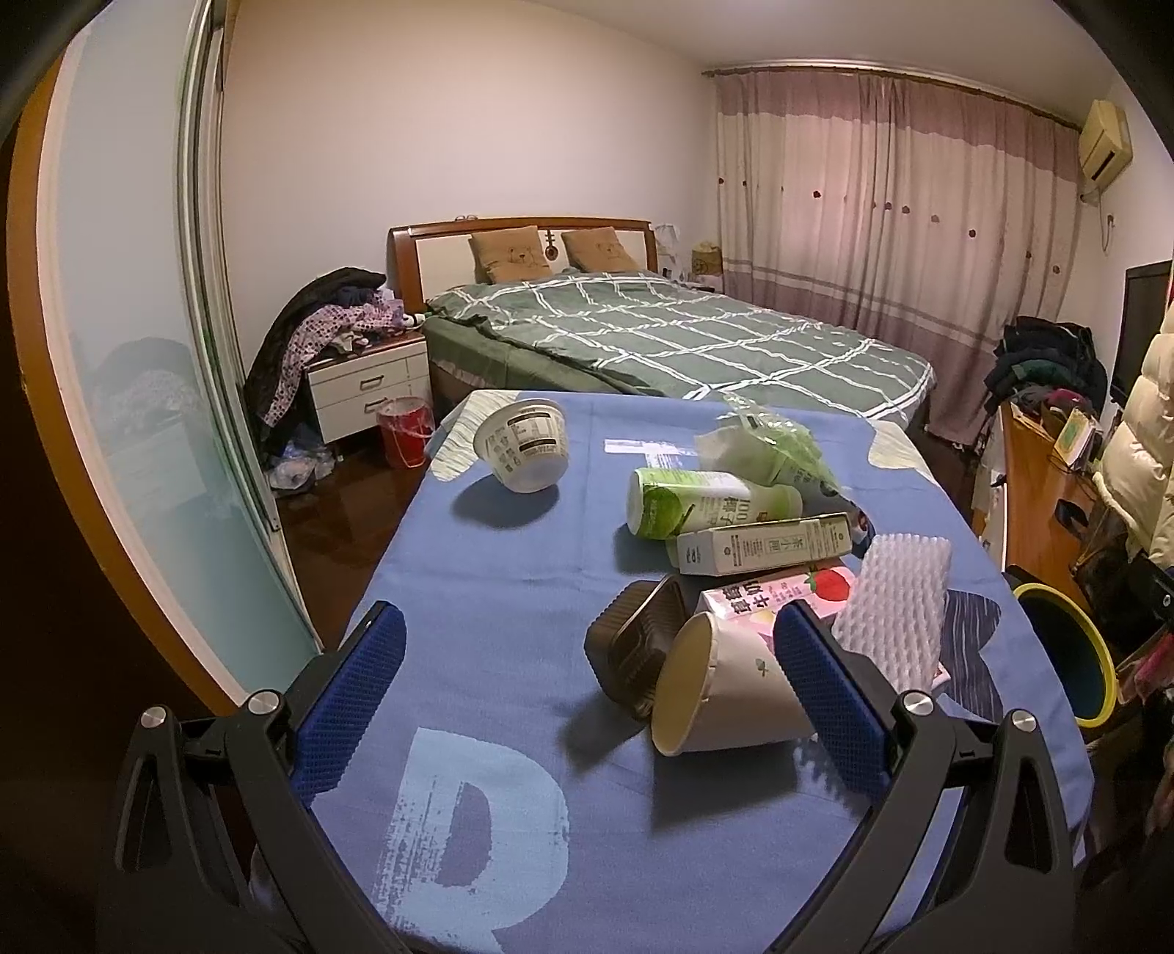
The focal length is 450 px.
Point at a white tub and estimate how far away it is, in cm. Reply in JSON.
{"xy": [522, 445], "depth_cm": 38.7}
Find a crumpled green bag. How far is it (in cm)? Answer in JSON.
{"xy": [764, 440], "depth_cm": 37.9}
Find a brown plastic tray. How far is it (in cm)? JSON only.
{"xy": [635, 654], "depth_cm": 22.7}
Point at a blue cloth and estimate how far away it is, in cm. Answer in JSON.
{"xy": [476, 586], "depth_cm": 32.6}
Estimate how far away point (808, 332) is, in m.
1.932
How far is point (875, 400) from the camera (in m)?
1.184
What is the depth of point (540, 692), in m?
0.252
